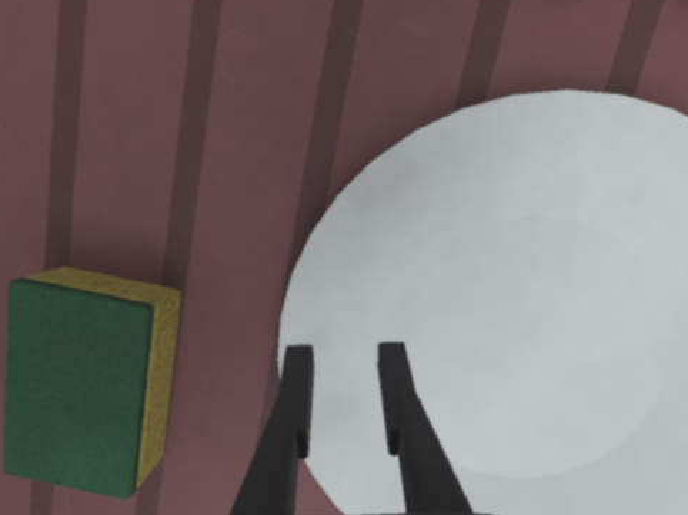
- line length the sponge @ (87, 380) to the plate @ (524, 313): 192 mm
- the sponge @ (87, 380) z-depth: 161 mm
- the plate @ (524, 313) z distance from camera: 168 mm
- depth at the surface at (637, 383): 170 mm
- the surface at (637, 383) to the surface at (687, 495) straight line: 53 mm
